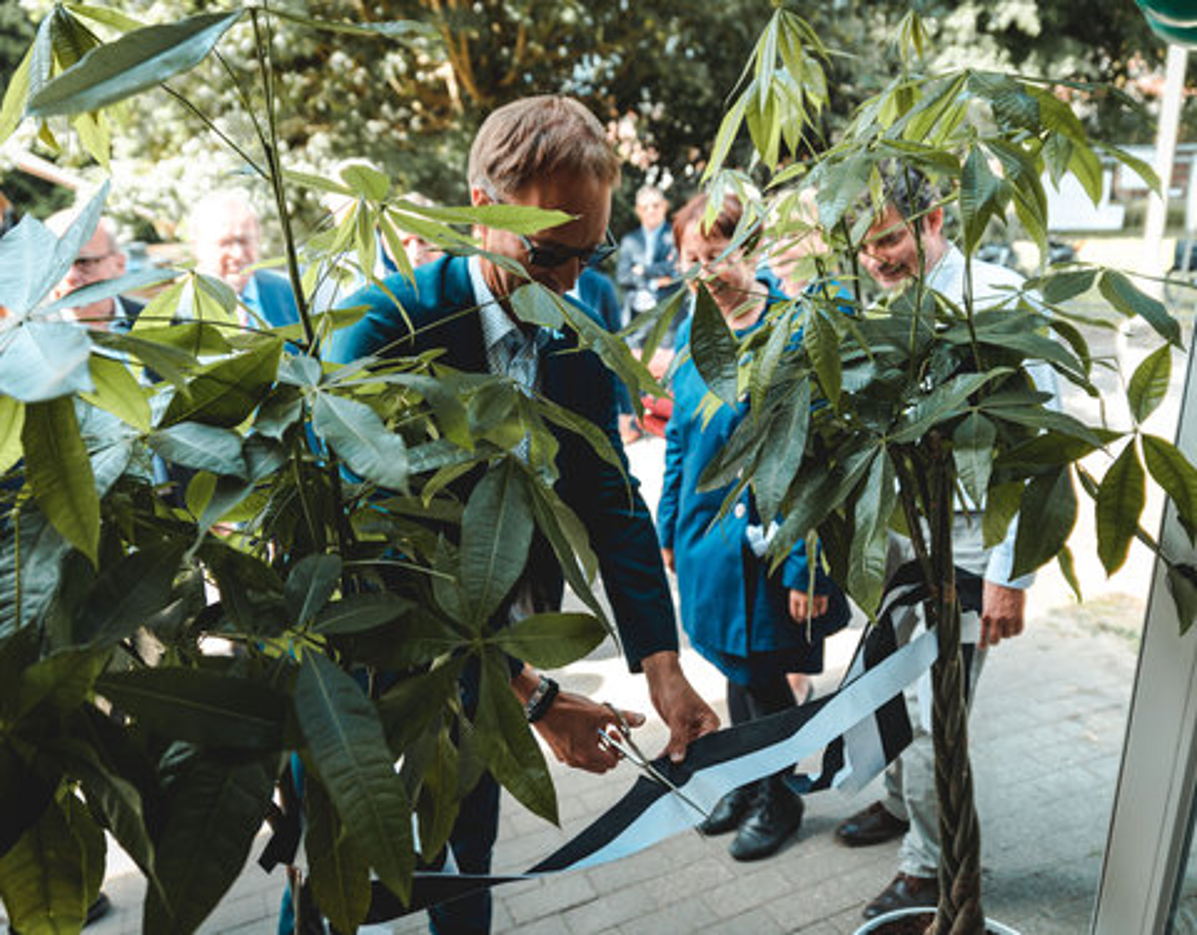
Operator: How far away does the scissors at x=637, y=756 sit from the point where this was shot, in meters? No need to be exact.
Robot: 1.8
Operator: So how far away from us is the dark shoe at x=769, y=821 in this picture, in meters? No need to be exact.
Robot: 3.0
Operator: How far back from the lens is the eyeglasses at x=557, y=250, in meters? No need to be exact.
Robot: 1.9
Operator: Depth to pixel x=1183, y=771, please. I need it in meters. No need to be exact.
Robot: 1.9
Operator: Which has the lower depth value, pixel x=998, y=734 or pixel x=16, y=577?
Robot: pixel x=16, y=577
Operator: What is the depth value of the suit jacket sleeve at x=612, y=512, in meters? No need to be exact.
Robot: 2.2
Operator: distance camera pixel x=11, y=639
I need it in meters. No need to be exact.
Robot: 1.2
